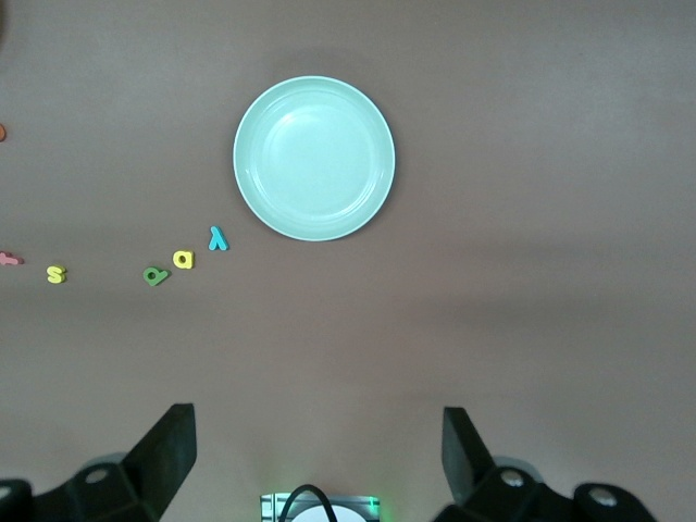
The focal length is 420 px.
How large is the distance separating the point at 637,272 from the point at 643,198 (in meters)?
0.10

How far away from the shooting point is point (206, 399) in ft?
2.10

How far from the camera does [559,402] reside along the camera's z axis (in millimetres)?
633

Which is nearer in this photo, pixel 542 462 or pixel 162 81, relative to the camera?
pixel 162 81

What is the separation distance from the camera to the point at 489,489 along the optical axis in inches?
3.96

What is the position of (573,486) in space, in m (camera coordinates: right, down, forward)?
(0.361, 0.363, 0.675)

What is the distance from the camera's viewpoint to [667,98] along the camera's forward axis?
1.689 ft

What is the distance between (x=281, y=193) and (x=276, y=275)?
115 mm

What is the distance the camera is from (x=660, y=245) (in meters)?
0.56

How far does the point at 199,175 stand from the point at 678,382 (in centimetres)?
74.7

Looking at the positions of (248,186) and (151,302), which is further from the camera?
(151,302)

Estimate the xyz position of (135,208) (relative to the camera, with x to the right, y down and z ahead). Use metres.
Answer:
(-0.288, -0.073, 0.559)

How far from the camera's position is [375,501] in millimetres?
691

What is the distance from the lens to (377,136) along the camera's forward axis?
0.52 meters

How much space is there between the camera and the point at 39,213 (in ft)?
1.84

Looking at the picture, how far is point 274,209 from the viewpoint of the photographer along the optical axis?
549mm

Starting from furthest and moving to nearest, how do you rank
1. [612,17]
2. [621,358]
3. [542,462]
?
[542,462] > [621,358] > [612,17]

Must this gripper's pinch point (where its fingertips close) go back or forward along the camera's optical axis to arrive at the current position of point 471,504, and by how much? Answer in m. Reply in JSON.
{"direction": "back", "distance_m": 0.069}

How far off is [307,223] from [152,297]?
249 mm

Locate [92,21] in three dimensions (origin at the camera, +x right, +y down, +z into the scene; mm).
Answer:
(-307, -288, 497)

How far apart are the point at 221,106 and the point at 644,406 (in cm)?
74.2

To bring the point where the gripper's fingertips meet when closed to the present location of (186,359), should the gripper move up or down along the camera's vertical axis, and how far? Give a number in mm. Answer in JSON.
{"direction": "down", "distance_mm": 84}

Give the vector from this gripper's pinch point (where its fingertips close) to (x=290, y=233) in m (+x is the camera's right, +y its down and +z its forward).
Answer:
(-0.066, -0.098, 0.381)

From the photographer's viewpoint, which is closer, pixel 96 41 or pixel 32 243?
pixel 96 41

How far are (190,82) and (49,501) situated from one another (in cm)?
51.3

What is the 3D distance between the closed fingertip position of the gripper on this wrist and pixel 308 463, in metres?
0.57

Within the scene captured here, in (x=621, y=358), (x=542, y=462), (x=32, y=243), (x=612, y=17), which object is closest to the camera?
(x=612, y=17)
